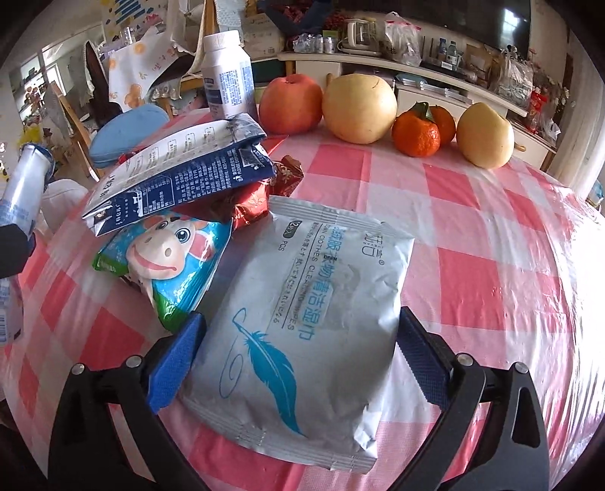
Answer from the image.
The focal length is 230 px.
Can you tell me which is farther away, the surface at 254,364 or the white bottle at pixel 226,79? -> The white bottle at pixel 226,79
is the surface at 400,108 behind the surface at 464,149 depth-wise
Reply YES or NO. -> YES
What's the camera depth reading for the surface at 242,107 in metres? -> 0.223 m
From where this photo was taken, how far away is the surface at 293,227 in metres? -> 0.131 m
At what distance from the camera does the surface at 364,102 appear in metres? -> 0.181 m
